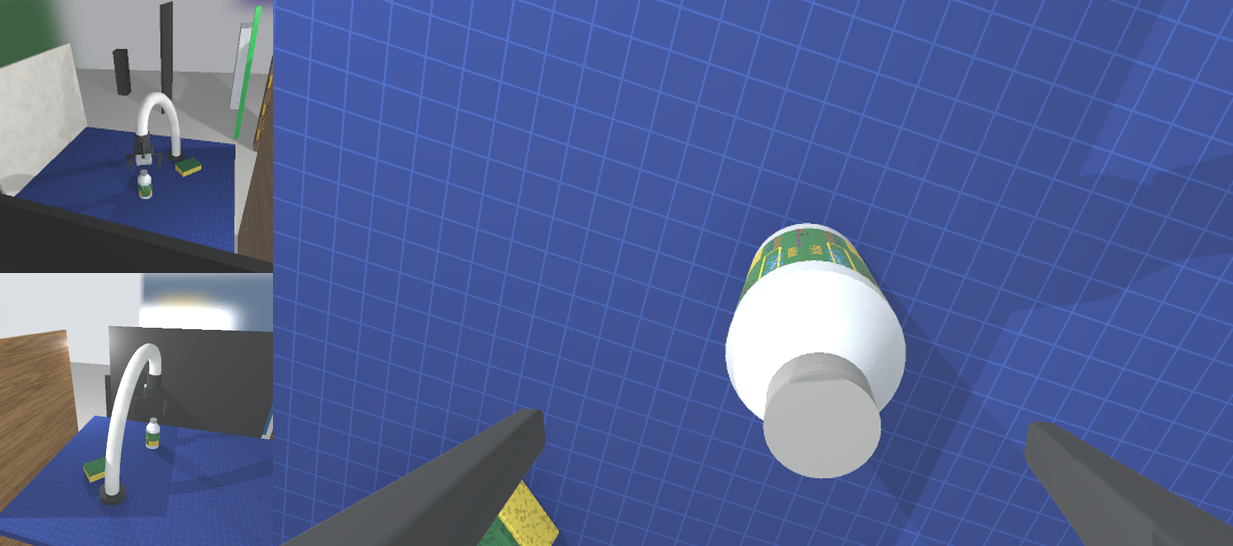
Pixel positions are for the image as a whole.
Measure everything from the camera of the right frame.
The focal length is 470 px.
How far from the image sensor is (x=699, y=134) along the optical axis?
0.777 feet

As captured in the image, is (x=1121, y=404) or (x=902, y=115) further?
(x=1121, y=404)

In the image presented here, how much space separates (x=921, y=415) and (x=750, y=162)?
0.560ft

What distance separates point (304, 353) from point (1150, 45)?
0.48 metres

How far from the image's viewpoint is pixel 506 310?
0.890 ft

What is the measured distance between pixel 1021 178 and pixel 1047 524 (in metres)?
0.21

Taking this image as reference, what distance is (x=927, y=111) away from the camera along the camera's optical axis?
225 millimetres

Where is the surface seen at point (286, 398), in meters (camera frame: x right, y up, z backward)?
(-0.292, -0.078, -0.300)

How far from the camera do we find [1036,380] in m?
0.26

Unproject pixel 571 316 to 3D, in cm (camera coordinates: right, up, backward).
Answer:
(-10.3, -2.4, -26.9)

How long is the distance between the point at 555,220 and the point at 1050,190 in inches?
10.02

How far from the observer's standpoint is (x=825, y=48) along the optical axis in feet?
0.73

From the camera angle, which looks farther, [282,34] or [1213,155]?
[282,34]

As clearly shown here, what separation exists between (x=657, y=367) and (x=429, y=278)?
5.45 inches

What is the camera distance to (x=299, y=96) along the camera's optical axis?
0.25 meters

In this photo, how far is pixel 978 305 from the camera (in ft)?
0.81

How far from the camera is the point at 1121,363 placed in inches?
9.85

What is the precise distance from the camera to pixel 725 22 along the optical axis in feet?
0.73

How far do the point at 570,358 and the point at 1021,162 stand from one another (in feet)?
0.86

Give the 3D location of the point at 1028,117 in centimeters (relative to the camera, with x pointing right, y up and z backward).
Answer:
(13.1, 7.4, -22.2)

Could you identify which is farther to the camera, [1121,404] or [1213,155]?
[1121,404]
